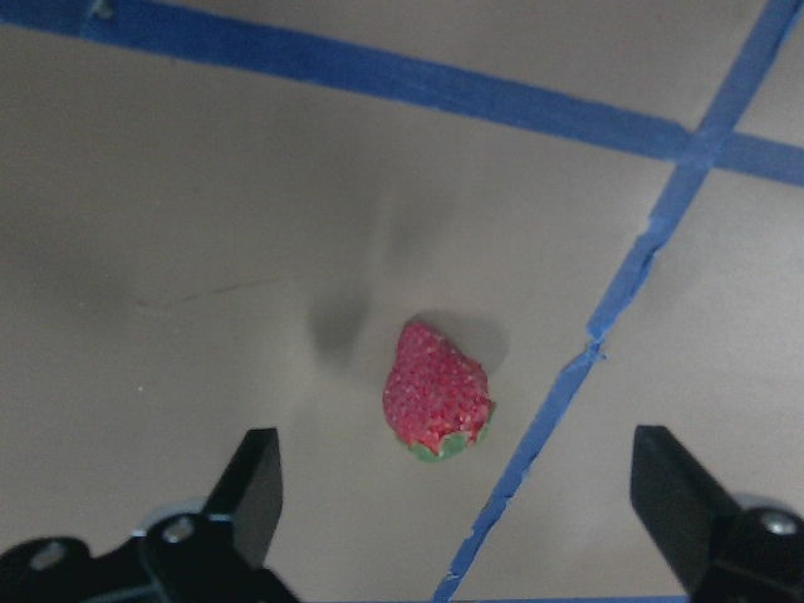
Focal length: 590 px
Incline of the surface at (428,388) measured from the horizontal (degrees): 61°
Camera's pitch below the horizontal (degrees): 51°
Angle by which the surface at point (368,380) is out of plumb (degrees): 90°
